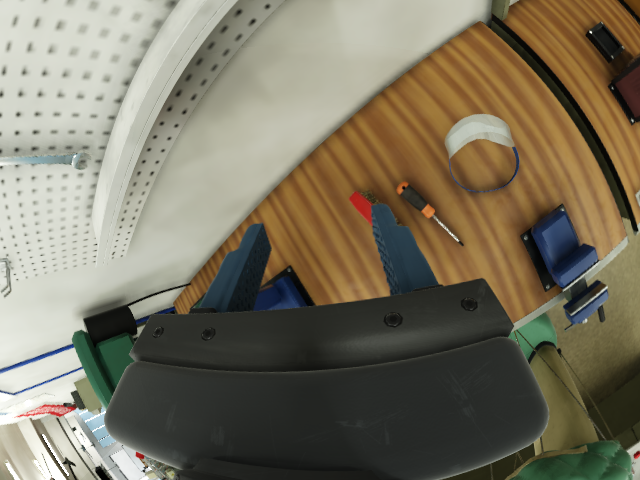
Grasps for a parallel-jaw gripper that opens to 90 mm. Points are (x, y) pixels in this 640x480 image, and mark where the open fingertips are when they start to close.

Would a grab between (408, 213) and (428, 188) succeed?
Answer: Yes

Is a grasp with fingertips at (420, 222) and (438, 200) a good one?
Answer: Yes

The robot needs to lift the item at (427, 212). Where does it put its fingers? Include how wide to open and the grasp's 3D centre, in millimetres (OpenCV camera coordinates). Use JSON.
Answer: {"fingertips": [[408, 214], [432, 194]], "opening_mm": 73, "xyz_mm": [230, -82, 540]}

